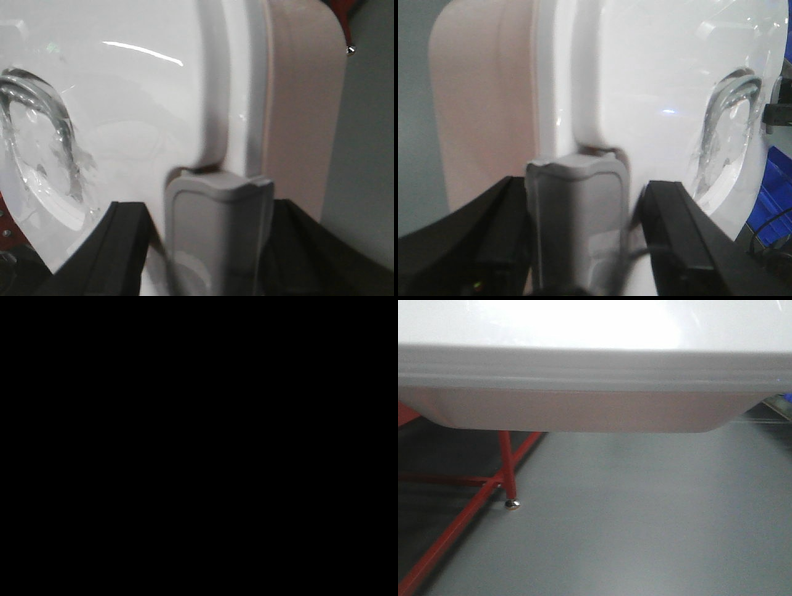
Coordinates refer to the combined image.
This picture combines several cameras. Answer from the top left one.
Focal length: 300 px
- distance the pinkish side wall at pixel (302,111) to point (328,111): 2.0 centimeters
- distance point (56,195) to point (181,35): 15.8 centimeters
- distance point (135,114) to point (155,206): 3.4 centimeters
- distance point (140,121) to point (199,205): 3.8 centimeters
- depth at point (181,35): 8.6 centimeters
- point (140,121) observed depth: 10.7 centimeters
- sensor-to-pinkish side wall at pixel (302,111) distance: 10.0 centimeters
